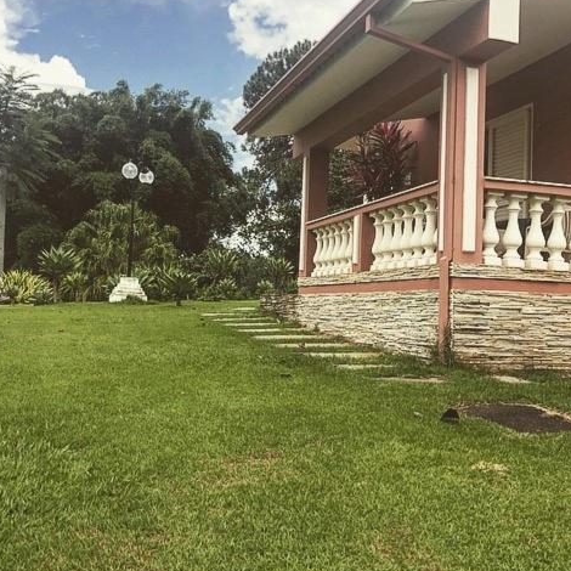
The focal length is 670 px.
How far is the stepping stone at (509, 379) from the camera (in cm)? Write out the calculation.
Opposite edges: (491, 377), (531, 382)
True span ≈ 31.4 cm
Span in the image = √((531 - 491)² + (382 - 377)²) = 40 px
Distance = focal length · true span / span in the image = 670 · 31.4 / 40 = 526.0 cm
